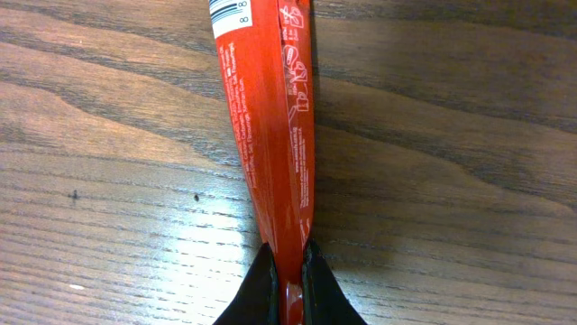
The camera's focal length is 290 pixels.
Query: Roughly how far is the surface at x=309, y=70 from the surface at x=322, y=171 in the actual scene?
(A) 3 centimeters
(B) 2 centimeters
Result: (A) 3 centimeters
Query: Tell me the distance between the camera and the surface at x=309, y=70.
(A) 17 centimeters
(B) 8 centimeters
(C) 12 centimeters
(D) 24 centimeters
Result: (B) 8 centimeters
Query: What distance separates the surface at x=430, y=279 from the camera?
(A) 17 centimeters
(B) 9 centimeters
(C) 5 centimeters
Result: (B) 9 centimeters
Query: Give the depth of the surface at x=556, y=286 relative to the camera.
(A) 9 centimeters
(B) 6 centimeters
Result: (A) 9 centimeters
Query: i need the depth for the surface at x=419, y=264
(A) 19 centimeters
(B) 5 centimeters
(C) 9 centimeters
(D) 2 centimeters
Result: (C) 9 centimeters
